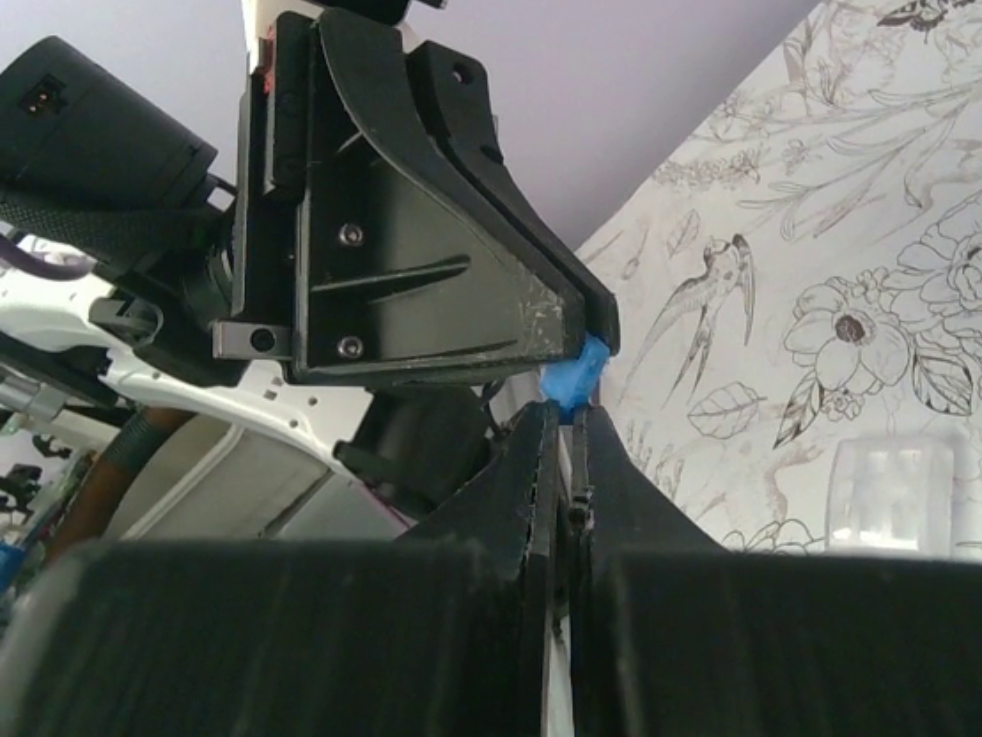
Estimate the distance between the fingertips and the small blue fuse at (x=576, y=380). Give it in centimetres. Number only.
1.5
